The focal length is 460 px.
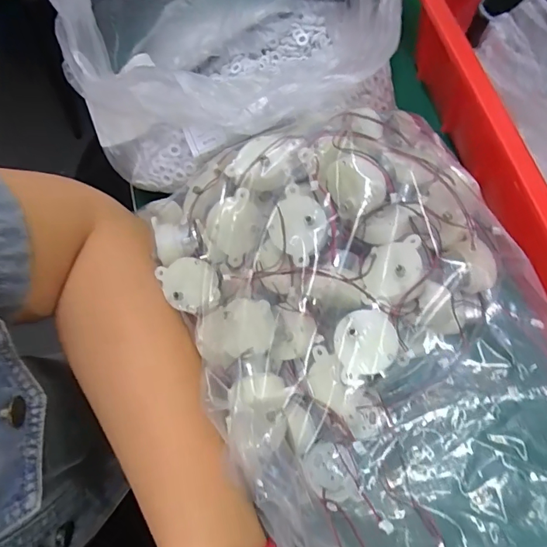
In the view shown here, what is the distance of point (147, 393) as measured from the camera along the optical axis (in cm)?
27.3

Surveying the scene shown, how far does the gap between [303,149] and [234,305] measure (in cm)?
9.4

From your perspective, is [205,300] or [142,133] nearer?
[205,300]

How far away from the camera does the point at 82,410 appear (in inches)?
13.09

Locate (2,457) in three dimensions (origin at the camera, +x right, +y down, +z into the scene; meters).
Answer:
(-0.134, 0.091, 0.237)

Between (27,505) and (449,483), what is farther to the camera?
(27,505)

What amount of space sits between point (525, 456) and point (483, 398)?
0.03 metres

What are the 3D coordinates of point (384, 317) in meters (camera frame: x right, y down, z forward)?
(0.056, 0.022, 0.229)

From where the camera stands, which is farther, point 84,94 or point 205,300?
point 84,94

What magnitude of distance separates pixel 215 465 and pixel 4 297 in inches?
5.65

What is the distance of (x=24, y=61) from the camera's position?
148.5cm

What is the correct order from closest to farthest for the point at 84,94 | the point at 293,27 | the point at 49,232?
the point at 49,232, the point at 84,94, the point at 293,27

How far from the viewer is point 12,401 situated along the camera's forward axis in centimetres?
24.7

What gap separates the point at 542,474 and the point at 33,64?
69.22 inches

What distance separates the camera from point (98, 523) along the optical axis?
0.32 metres

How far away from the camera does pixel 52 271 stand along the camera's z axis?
27.6 cm

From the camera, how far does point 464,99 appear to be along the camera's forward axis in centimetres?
30.8

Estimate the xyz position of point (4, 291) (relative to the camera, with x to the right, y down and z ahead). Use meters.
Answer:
(-0.140, 0.009, 0.246)

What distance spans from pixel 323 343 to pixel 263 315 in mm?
39

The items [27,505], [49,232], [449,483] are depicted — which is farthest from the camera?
[49,232]

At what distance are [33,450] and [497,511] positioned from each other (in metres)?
0.23

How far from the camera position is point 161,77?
278mm

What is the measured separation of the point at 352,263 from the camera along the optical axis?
0.25 metres
